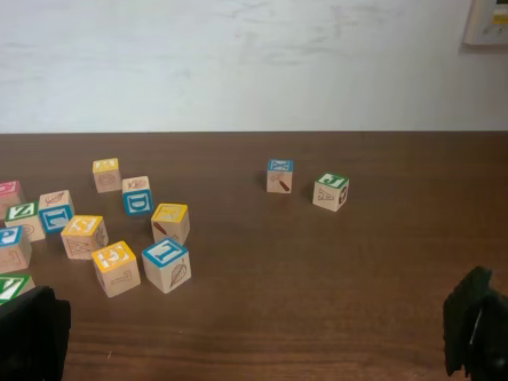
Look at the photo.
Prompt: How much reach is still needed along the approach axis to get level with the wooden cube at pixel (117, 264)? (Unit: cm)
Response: 18.0

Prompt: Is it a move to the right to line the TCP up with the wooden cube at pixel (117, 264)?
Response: No

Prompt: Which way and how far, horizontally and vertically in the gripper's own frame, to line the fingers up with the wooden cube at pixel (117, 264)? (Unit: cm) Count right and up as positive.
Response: [-10.4, -12.9]

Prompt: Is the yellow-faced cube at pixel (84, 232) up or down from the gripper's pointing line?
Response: down

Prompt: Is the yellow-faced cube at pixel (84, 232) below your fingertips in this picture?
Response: No

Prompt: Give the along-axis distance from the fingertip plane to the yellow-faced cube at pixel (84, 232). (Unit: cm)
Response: 22.3

